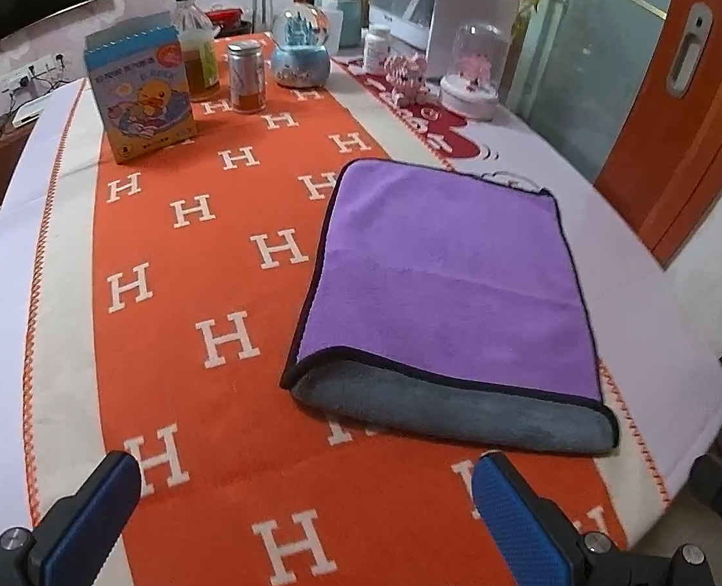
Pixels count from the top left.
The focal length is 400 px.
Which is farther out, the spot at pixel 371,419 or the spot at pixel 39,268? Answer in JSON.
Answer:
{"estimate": "spot at pixel 39,268"}
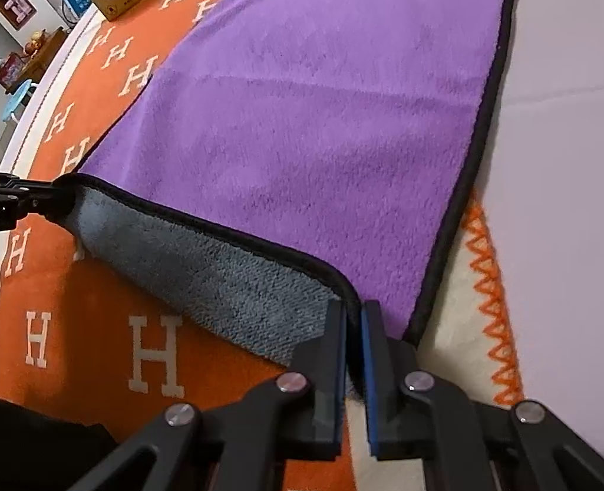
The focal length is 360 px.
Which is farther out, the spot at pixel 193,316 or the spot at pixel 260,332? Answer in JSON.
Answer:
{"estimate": "spot at pixel 193,316"}
